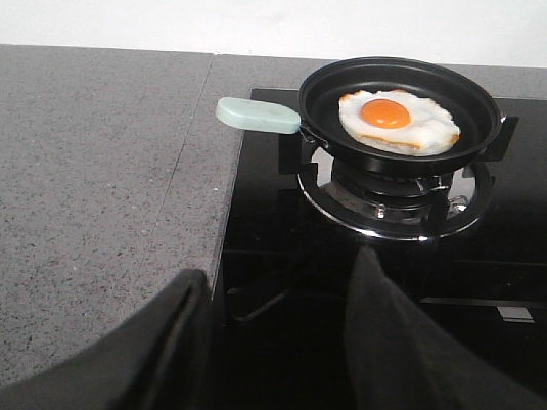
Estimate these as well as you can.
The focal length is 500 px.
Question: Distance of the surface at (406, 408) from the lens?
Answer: 0.088 metres

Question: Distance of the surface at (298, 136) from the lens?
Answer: 0.426 metres

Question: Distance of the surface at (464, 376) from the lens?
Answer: 0.077 metres

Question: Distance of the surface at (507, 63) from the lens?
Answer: 0.680 metres

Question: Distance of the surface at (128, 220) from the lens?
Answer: 0.433 metres

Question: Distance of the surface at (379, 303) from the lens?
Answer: 0.110 metres

